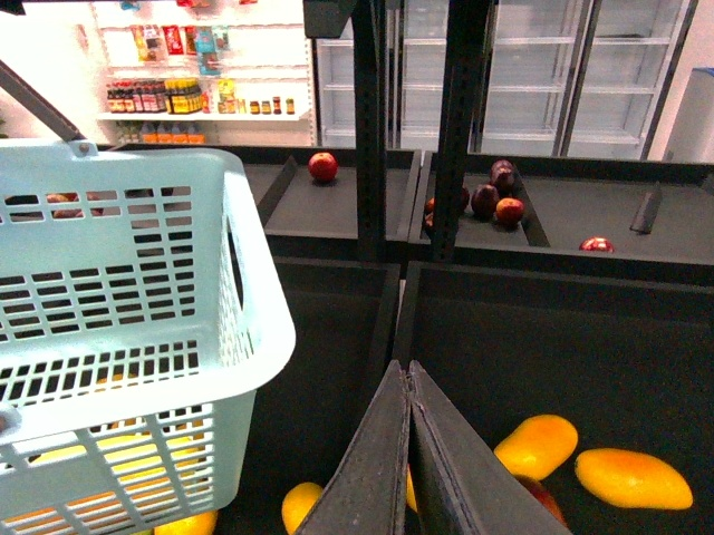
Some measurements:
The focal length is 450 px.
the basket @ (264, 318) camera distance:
0.24 m
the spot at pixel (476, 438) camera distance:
0.07 m
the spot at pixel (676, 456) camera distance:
0.56 m
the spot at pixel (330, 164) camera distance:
1.46 m
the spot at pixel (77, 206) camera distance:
0.38 m
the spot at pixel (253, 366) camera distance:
0.21 m
